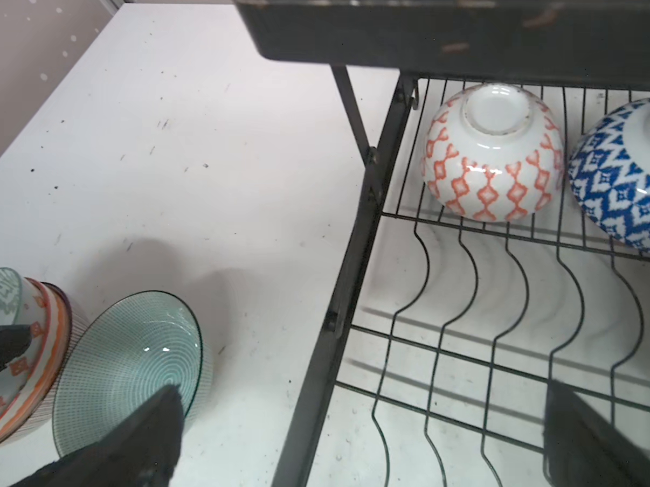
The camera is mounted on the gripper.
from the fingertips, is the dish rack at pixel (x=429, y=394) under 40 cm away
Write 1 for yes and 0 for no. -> 1
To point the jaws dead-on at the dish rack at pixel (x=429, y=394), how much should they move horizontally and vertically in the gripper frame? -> right 4.5 cm, then down 14.6 cm
